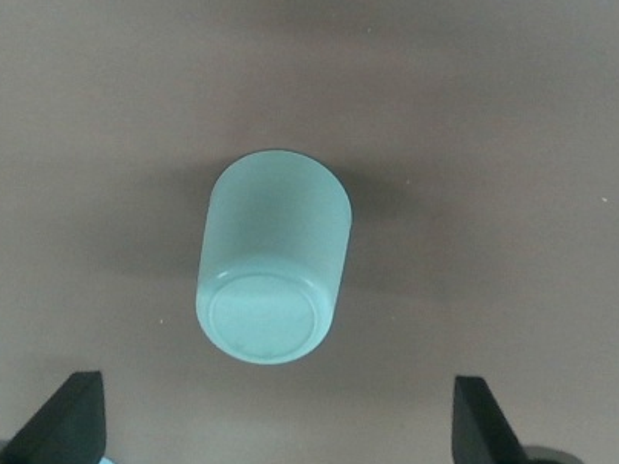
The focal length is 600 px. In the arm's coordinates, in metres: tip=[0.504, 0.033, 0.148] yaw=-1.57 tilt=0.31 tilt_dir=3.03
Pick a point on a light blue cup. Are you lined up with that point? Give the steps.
Light blue cup: pixel (278, 228)
Spot straight below the gripper: (304, 214)
Offset right in the image ≈ -0.010 m
Offset up in the image ≈ -0.001 m
Image right, in the arm's axes = (cos(yaw), sin(yaw)) = (cos(-1.57), sin(-1.57)) = (0.001, -1.000)
Image up, in the arm's axes = (-sin(yaw), cos(yaw)) = (1.000, 0.001)
Move = offset right * image right + offset up * image up = -0.010 * (0.001, -1.000) + (-0.001) * (1.000, 0.001) = (-0.001, 0.010) m
New position = tip + move = (0.504, 0.033) + (-0.001, 0.010) = (0.503, 0.043) m
Distance to move = sqrt((-0.001)^2 + 0.010^2) = 0.010 m
Lined up (within 0.02 m)? 0.010 < 0.02, so yes
